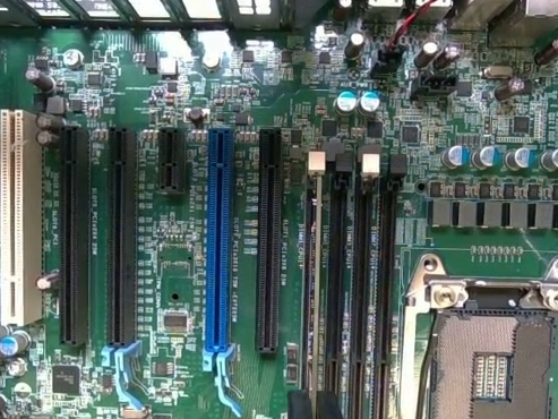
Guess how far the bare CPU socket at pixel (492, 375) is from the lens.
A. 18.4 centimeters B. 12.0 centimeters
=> A
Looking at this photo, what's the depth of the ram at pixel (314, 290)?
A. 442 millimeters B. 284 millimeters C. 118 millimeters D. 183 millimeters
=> D
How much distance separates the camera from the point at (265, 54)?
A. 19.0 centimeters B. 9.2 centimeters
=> A
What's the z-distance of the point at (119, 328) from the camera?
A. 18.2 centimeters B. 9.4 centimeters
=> A
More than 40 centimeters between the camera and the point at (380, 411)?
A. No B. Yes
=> A
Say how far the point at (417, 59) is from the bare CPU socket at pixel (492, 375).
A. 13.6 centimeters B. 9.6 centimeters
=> A
